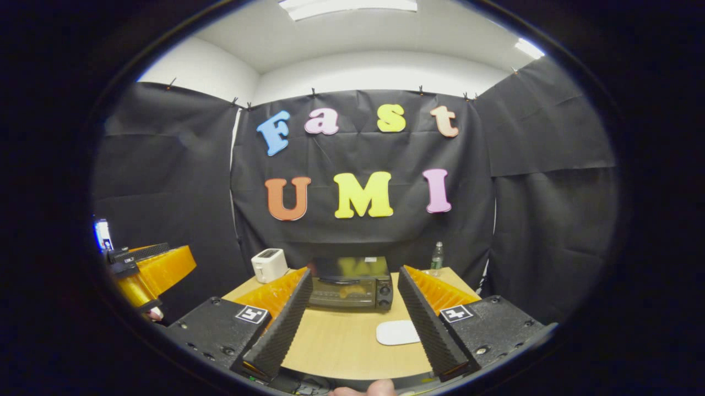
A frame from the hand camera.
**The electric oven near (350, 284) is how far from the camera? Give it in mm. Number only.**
552

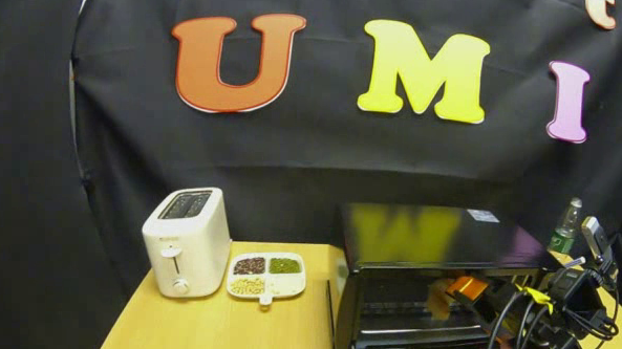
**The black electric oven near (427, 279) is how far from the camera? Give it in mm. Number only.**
361

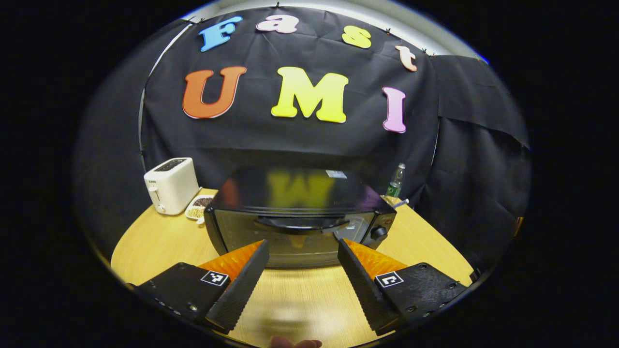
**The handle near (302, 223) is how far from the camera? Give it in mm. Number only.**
205

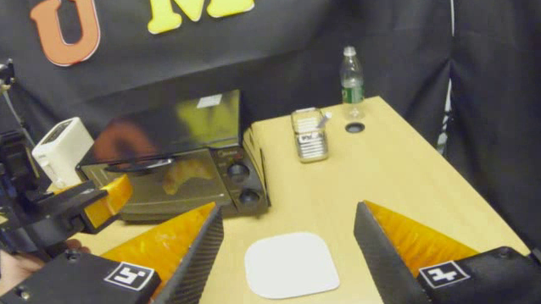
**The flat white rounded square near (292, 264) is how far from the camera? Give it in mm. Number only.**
425

